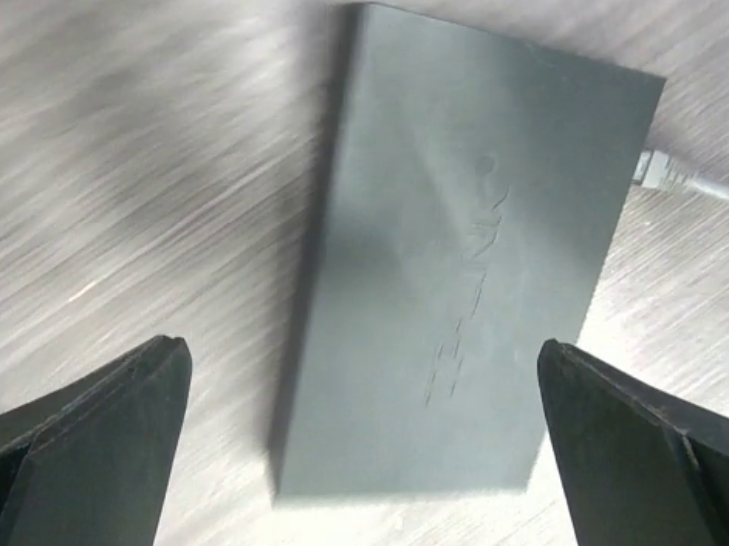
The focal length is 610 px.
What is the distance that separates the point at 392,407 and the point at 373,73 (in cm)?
10.9

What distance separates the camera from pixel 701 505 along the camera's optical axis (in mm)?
76

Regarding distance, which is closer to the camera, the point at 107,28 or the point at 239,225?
the point at 107,28

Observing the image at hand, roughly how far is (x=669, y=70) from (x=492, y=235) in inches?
3.82

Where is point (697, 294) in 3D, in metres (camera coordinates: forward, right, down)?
(0.263, 0.147, 0.010)

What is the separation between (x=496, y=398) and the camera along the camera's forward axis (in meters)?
0.22

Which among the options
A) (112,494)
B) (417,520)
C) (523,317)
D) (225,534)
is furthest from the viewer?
(417,520)

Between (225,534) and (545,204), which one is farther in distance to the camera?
(225,534)

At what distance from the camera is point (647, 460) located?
0.09 m

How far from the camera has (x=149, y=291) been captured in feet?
0.64

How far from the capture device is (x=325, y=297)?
0.18m

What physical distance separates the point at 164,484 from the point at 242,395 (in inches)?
3.39

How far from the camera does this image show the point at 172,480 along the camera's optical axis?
223 millimetres

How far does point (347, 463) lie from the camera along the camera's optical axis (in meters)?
0.21

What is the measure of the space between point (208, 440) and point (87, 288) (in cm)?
7.1

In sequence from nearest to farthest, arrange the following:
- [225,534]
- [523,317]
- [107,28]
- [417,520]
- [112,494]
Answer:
[112,494] → [107,28] → [523,317] → [225,534] → [417,520]

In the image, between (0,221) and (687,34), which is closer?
(0,221)

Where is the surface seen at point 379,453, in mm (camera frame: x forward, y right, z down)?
(212, 5, 63)

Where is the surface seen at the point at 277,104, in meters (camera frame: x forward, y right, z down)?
(0.184, -0.026, -0.051)

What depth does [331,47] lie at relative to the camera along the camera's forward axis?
183 mm

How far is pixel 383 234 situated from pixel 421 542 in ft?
0.53

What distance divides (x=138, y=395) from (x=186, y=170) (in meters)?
0.09

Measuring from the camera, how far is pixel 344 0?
0.18m
